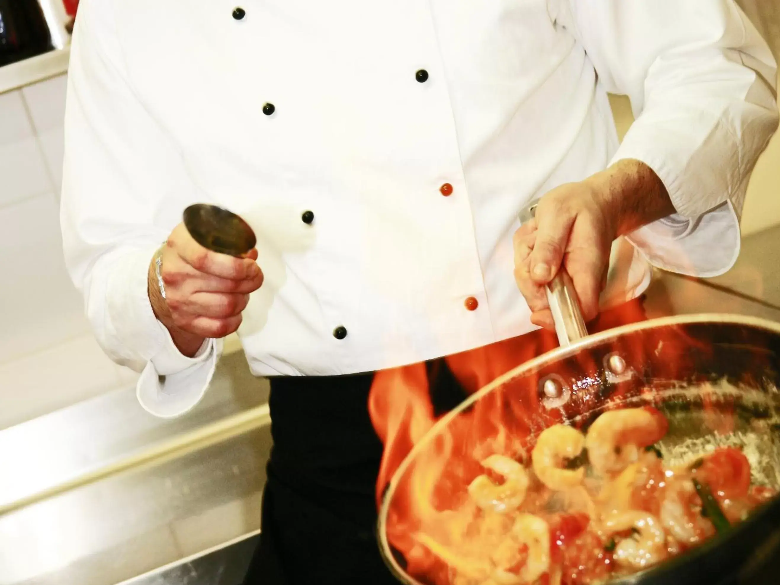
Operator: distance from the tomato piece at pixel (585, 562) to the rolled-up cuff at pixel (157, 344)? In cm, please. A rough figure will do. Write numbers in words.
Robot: sixty-two centimetres
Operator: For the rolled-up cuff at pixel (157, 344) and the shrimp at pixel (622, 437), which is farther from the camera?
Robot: the rolled-up cuff
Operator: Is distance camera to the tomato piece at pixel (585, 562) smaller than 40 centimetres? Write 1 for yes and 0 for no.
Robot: 0
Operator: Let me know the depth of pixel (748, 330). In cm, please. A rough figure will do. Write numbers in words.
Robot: seventy-nine centimetres
